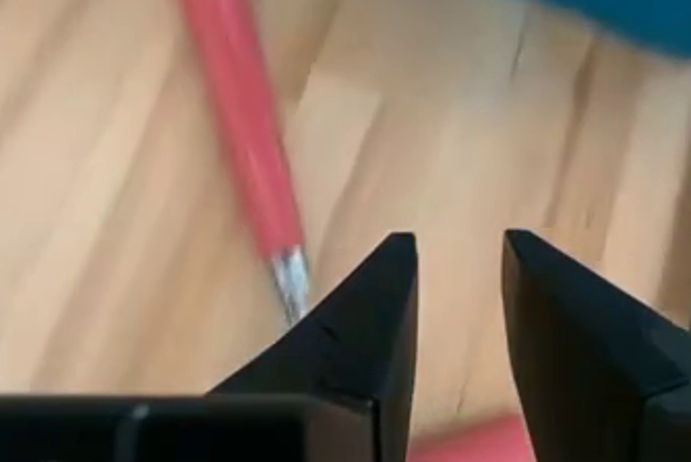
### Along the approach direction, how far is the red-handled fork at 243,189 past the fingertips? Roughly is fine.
7 centimetres.

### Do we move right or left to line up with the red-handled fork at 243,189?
Left.

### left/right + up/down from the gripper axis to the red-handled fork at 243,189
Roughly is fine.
Left by 5 centimetres / down by 2 centimetres.

